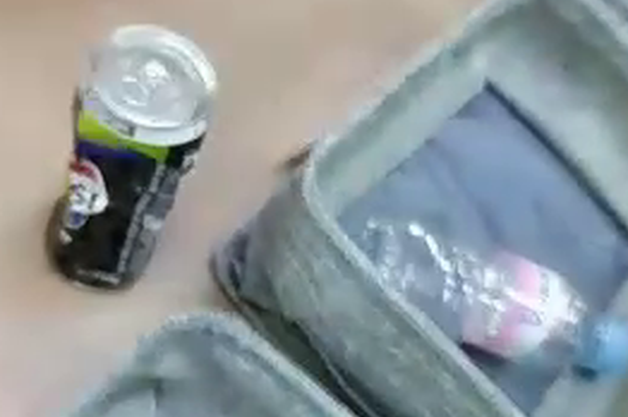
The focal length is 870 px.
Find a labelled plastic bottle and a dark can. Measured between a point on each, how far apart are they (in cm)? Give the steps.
Labelled plastic bottle: at (497, 300), depth ~ 45.1 cm
Dark can: at (147, 94), depth ~ 33.4 cm
Offset in the image plane ~ 18.1 cm
Depth offset = 45.1 - 33.4 = 11.7 cm
Distance = sqrt(offset in the image plane**2 + depth offset**2) = sqrt(18.1**2 + 11.7**2) = 21.6 cm
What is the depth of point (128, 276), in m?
0.42
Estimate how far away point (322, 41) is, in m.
0.55
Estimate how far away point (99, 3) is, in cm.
50.2
